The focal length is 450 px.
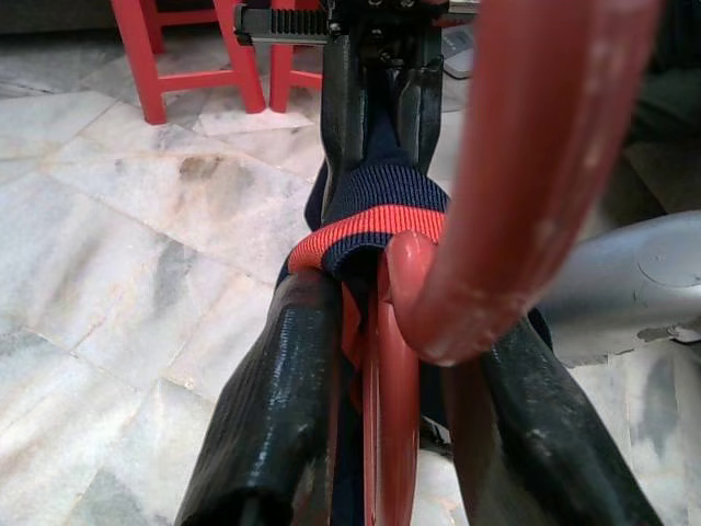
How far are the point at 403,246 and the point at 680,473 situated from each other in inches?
45.22

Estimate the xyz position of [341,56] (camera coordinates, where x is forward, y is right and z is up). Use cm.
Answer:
(14.2, -0.5, 6.7)

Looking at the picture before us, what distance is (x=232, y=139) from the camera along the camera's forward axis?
125.2 cm

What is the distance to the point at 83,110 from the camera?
1.251 metres

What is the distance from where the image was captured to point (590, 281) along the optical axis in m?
0.296

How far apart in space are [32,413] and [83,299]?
0.239 metres

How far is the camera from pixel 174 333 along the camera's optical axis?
92.8 centimetres

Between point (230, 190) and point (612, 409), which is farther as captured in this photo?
point (230, 190)

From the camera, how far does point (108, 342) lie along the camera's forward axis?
90.2 centimetres

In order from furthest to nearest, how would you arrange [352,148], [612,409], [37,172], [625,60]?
[37,172]
[612,409]
[352,148]
[625,60]

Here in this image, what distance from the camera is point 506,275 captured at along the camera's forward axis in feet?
0.198

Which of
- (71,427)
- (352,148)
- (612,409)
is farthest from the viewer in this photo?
(612,409)

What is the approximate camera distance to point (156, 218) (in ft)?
3.537

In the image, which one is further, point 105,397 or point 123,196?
point 123,196

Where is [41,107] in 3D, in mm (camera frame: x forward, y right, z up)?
(1241, -898, 439)

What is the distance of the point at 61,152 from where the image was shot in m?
1.161

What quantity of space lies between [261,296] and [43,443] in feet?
1.565

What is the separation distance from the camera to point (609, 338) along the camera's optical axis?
299 millimetres

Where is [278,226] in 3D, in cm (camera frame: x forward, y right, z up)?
(110.8, -19.8, 9.2)

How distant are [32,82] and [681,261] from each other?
163.3cm

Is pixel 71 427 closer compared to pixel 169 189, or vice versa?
pixel 71 427

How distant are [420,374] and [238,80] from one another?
132.4cm

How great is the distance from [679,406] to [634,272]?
0.937 metres
